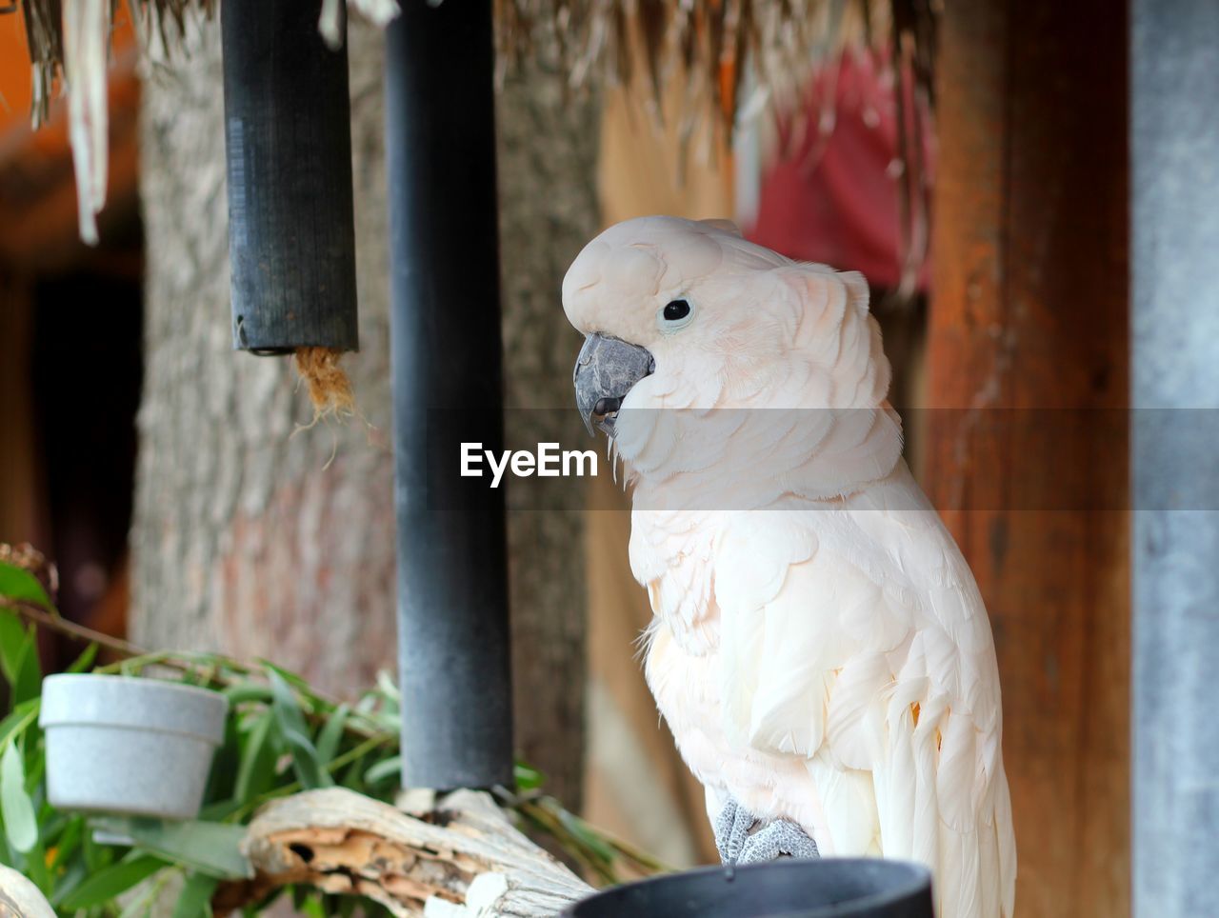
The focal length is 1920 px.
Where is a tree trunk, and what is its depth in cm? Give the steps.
Position in the image: (327, 486)
Edges: (351, 29), (357, 687)
Size in the image = √((357 - 351)² + (687 - 29)²) = 658 px
True size ≈ 49.0 cm
Distance from the camera = focal length · true size / size in the image = 1920 · 49.0 / 658 = 143.0 cm
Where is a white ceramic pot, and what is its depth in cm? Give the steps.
Position in the image: (129, 743)
Edges: (46, 733), (213, 752)
Size in the image = √((213 - 46)² + (752 - 733)²) = 168 px
True size ≈ 8.9 cm
Distance from the camera = focal length · true size / size in the image = 1920 · 8.9 / 168 = 101.7 cm
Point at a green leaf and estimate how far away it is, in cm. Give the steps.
Position in the image: (187, 843)
Edges: (94, 818), (249, 862)
Size in the image = √((249 - 94)² + (862 - 818)²) = 161 px
True size ≈ 8.7 cm
Distance from the camera = focal length · true size / size in the image = 1920 · 8.7 / 161 = 103.8 cm
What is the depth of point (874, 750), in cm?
86.6
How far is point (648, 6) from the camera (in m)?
1.283
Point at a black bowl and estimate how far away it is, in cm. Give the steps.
Position in the image: (775, 890)
Edges: (564, 912), (929, 883)
Size in the image = √((929 - 564)² + (912 - 883)²) = 366 px
True size ≈ 14.1 cm
Distance from the camera = focal length · true size / size in the image = 1920 · 14.1 / 366 = 74.0 cm
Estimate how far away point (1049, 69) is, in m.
1.259
